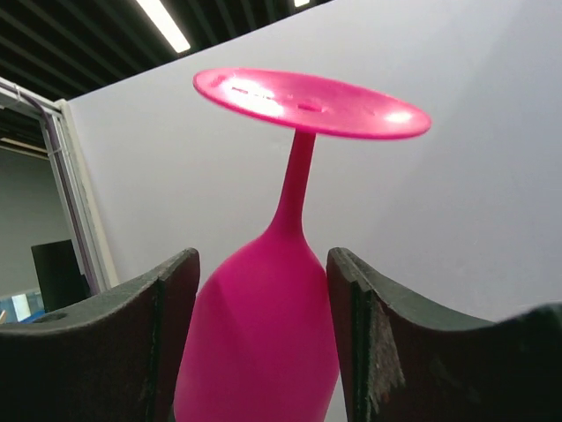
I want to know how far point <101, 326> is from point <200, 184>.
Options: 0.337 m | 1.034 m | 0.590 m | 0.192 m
0.590 m
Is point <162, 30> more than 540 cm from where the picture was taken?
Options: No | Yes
No
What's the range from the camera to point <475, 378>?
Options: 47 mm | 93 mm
47 mm
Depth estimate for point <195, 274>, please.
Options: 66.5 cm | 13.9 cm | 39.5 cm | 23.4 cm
13.9 cm
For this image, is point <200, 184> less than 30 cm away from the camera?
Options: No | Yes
No
